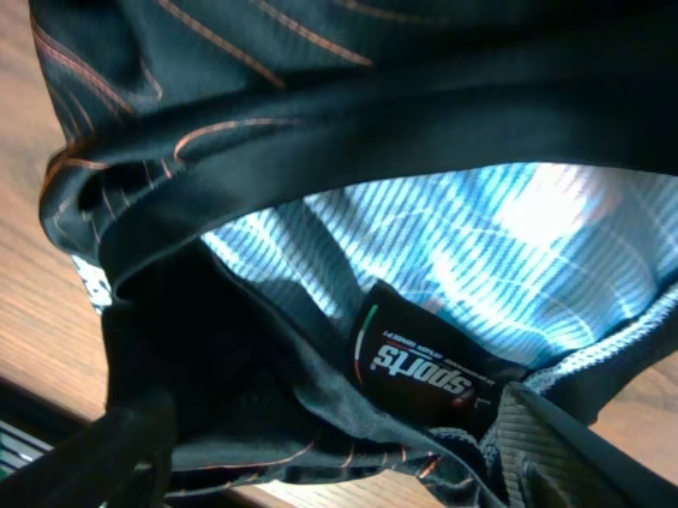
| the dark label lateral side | right |
